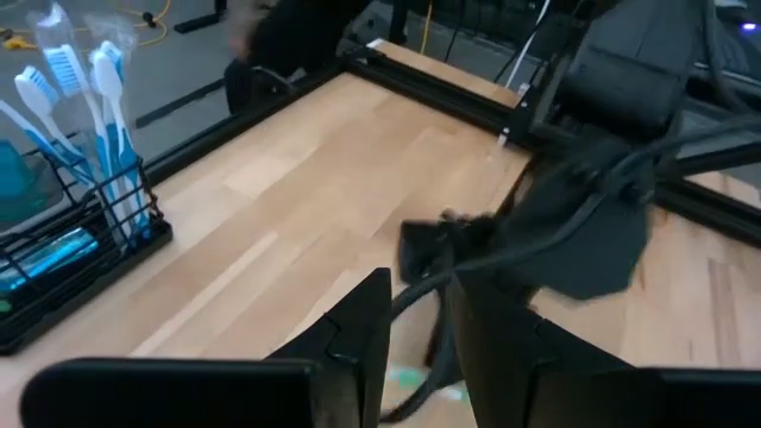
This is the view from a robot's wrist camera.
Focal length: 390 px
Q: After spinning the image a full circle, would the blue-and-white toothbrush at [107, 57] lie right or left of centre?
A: left
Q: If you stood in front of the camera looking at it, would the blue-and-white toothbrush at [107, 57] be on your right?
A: yes
